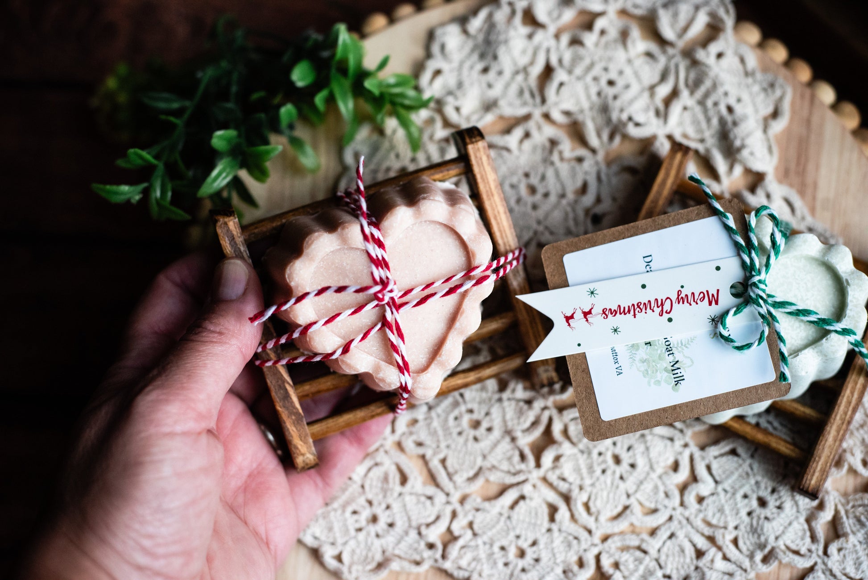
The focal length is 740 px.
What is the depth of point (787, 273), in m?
0.248
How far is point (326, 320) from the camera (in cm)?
22.5
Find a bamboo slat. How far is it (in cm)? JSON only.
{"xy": [272, 373], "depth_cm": 24.9}
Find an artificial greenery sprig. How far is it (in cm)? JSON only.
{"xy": [241, 113], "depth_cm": 28.5}
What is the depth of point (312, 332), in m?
0.229
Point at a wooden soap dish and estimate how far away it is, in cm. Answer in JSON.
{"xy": [488, 327], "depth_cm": 26.8}
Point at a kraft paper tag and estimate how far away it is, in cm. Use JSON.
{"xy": [642, 327], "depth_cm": 23.8}
